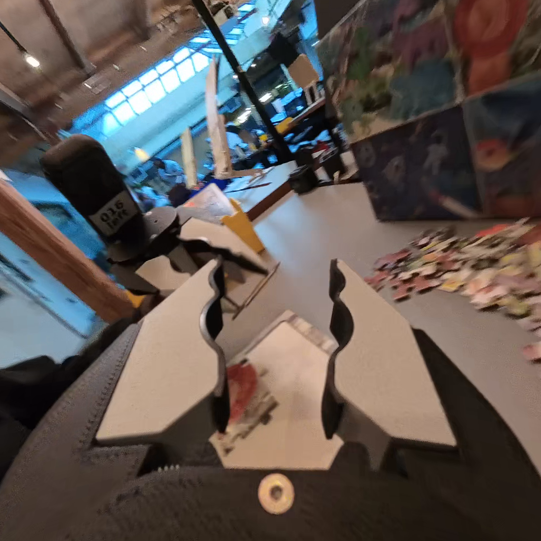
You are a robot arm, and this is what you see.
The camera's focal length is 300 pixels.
In this photo, of the point at <377, 306> and the point at <426, 146>, the more distant one is the point at <426, 146>.
Taking the point at <406, 497> as the reference, the point at <404, 188> is farther away by 30.3 centimeters.
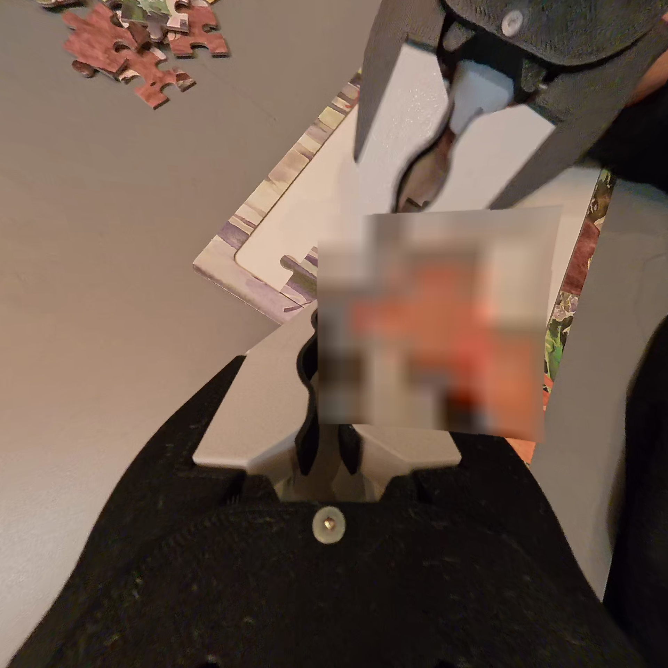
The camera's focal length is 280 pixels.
In this photo, of the point at <555, 594> and the point at <609, 333>, the more distant one is the point at <609, 333>.
Taking the point at <300, 381> as the reference, the point at <157, 131> is farther away by 6.7 centimeters.
